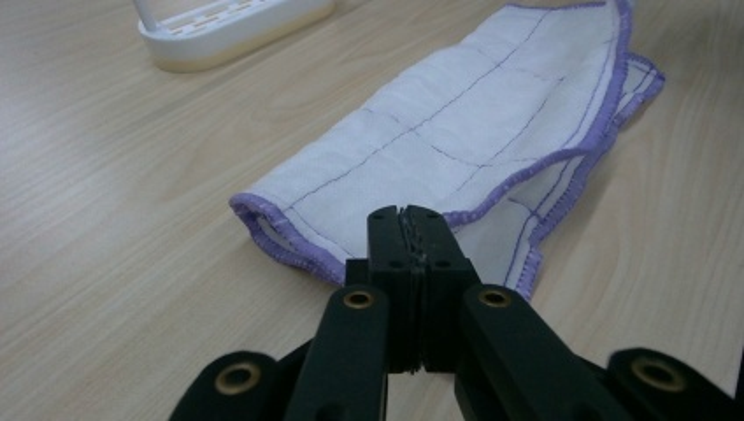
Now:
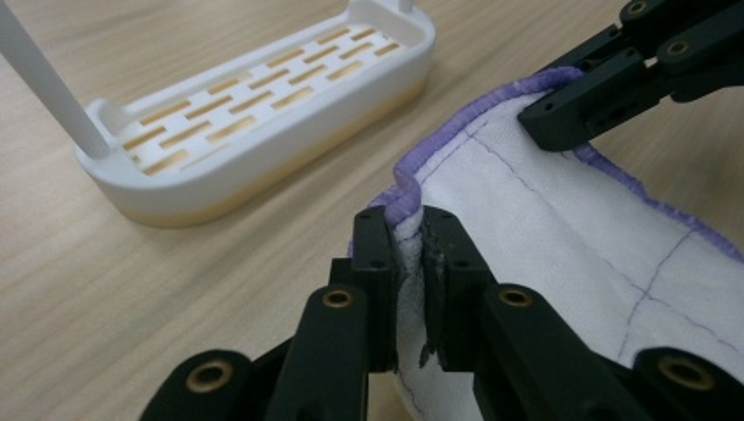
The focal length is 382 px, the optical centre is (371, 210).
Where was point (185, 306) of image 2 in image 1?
[194, 96]
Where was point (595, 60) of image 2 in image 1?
moved
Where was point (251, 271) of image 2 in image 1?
[228, 84]
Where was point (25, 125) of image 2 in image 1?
[101, 40]
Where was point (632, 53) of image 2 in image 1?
moved
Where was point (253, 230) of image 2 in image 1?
[229, 71]
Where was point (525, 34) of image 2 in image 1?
out of view
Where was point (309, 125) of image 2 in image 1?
[257, 18]
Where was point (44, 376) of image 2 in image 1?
[129, 119]
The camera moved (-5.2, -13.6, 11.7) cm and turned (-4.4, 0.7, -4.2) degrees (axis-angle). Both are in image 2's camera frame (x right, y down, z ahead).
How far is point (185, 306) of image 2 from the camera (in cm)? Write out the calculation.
Match in image 1: (194, 96)
Lens distortion: small
With the camera's turn undone = (194, 96) rotated by (4.4, -0.7, 4.2) degrees = (193, 49)
Parallax in y = 49 - 306 = -257 px
Pixels from centre = 49 - 210 = -161 px
Depth = (focal length · move down - pixels from centre · move ahead) / parallax = (382 · (-13.6) - (-161) · 11.7) / (-257) = (-5195.2 - (-1883.7)) / (-257) = -3311.5 / (-257) = 12.9 cm
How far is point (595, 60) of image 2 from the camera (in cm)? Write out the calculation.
Match in image 1: it moved, so can't triangulate
Depth by eye ≈ 12.0 cm
